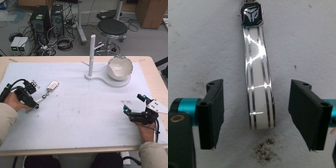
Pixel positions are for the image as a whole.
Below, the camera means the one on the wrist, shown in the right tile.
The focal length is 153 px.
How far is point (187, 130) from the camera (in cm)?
6.0
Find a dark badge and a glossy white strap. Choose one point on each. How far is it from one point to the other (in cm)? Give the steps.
Dark badge: at (251, 14), depth ~ 10.7 cm
Glossy white strap: at (259, 80), depth ~ 9.9 cm
Difference in the image plane ~ 4.7 cm
Depth difference = 10.7 - 9.9 = 0.8 cm
Straight-line distance = sqrt(difference in the image plane**2 + depth difference**2) = sqrt(4.7**2 + 0.8**2) = 4.8 cm
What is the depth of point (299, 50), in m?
0.12
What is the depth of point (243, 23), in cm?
10.8
